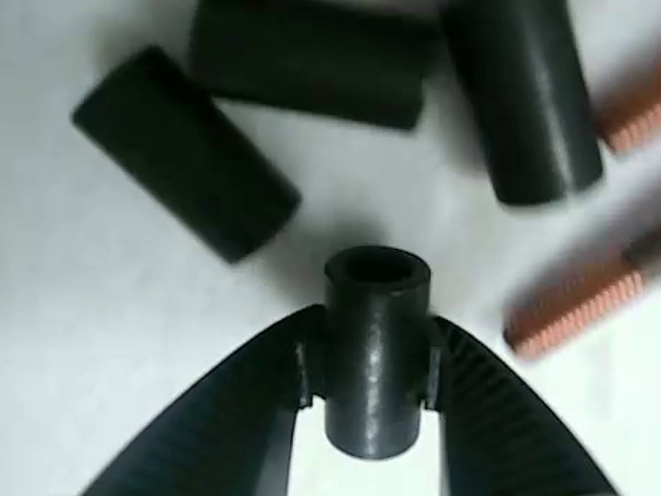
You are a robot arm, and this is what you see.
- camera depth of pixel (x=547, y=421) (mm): 95
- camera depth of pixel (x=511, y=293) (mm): 119
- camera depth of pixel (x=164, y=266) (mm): 124
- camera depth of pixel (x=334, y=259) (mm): 113
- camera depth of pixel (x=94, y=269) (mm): 125
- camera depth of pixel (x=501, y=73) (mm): 89
